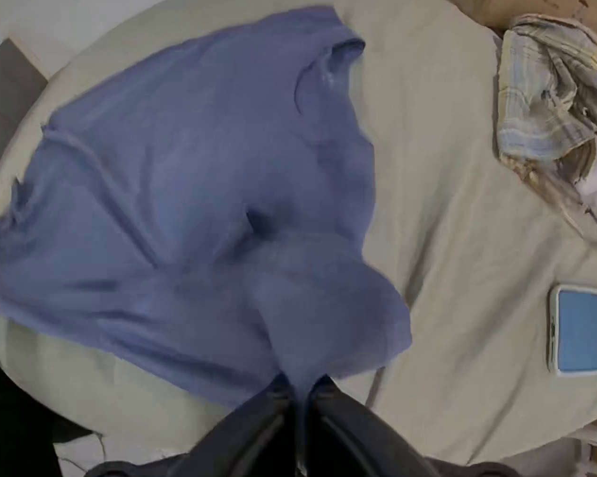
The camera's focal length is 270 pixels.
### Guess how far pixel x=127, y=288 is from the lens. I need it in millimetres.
194 mm.

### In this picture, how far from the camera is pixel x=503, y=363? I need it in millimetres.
I'd say 144 mm.

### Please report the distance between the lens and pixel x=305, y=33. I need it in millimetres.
Close to 270 mm.

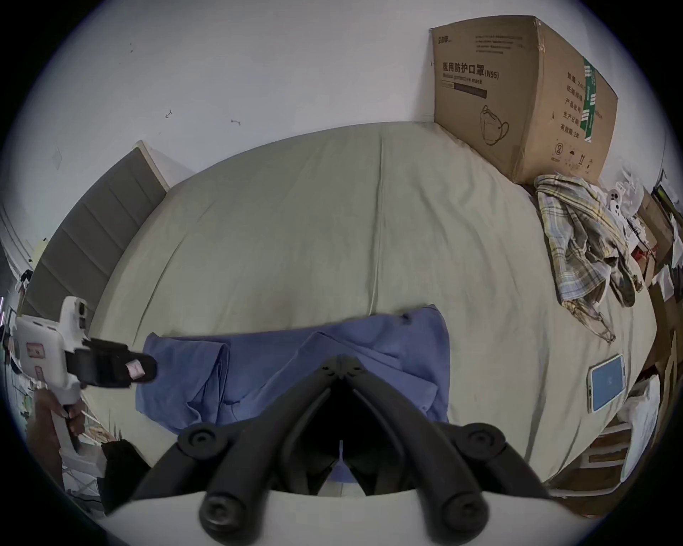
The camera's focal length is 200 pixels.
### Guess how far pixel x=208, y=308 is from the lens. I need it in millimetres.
287 mm.

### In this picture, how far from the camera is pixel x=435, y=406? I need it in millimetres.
I'd say 163 mm.

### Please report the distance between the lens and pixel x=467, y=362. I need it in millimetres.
Close to 189 mm.

